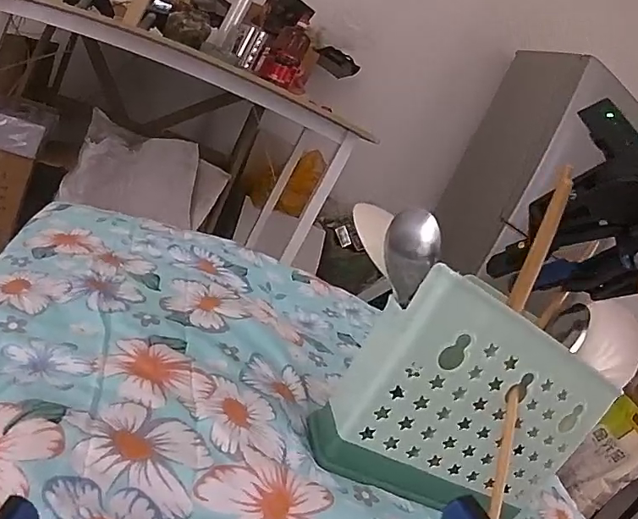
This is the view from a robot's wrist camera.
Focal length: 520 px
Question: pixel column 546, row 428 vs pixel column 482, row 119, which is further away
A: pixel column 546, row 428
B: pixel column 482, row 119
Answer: B

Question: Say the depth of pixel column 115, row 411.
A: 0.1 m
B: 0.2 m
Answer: B

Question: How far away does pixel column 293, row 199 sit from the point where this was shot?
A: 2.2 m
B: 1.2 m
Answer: A

